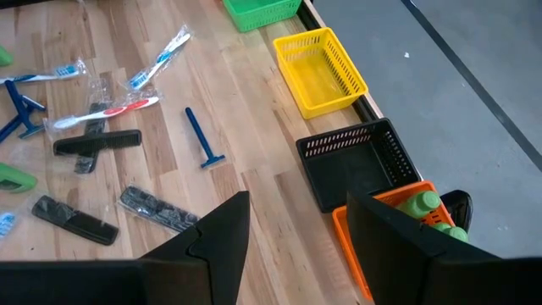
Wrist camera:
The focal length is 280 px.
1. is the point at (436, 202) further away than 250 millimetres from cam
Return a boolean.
true
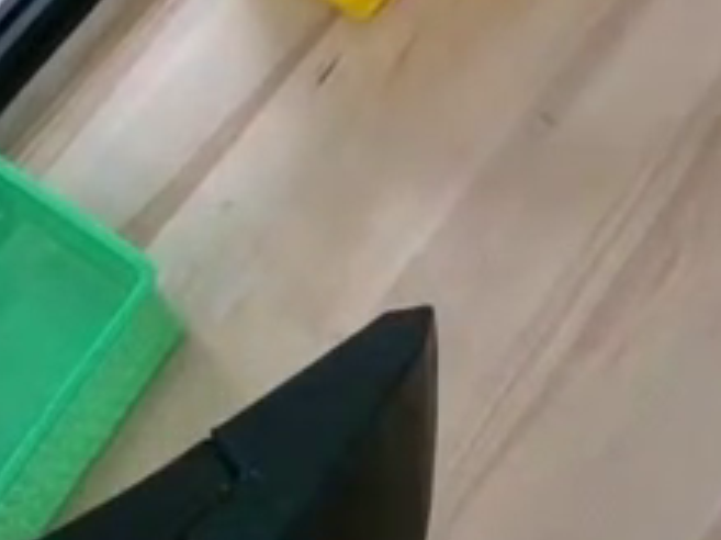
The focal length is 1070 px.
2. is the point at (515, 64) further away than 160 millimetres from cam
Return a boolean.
true
